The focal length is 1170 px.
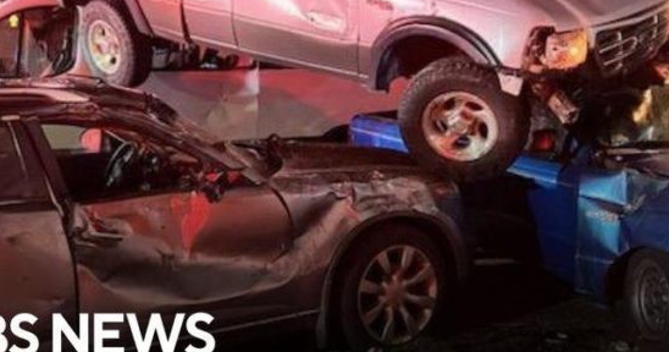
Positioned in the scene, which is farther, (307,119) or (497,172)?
(307,119)

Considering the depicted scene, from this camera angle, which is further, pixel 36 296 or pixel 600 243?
pixel 600 243

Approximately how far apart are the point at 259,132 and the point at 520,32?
13.8 ft

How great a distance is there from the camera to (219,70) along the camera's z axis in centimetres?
968

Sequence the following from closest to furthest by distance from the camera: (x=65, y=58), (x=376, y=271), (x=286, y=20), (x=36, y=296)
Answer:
(x=36, y=296) < (x=376, y=271) < (x=286, y=20) < (x=65, y=58)

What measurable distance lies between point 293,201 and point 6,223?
142 cm

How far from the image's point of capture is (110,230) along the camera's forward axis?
5.11 m

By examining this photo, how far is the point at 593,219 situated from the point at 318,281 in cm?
171

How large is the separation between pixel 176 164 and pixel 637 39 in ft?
8.74

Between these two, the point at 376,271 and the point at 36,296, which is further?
the point at 376,271

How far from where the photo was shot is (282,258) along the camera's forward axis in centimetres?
562

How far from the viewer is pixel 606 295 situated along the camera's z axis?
6.50 m

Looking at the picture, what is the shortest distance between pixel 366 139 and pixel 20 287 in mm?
3762

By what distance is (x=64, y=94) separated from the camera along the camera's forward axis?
5588mm

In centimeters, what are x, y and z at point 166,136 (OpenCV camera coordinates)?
(-80, -19, 555)

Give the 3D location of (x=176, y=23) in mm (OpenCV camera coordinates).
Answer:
(-1080, -1038, 7917)

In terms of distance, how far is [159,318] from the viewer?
5.26 meters

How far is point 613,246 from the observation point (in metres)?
6.33

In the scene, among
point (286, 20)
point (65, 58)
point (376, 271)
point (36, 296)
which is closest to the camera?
point (36, 296)

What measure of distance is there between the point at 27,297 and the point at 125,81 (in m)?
3.68

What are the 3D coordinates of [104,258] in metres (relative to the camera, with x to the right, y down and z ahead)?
(-1.01, 0.36, 5.09)

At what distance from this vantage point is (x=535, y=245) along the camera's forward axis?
702 centimetres

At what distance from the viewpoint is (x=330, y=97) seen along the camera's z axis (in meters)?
10.4
